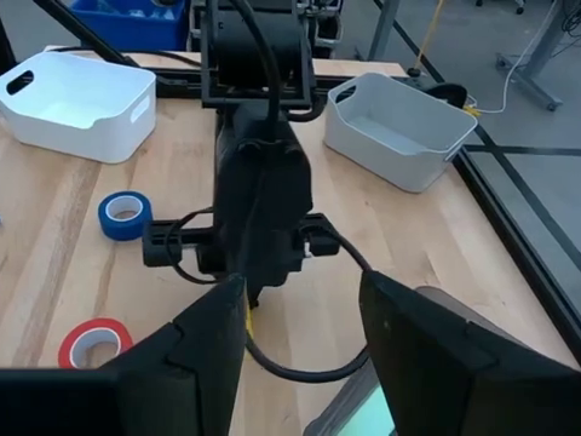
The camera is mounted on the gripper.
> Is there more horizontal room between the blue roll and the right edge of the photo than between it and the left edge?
yes
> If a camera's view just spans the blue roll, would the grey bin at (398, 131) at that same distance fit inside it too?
no
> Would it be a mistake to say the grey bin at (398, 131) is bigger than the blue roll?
no
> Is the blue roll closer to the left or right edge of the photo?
left
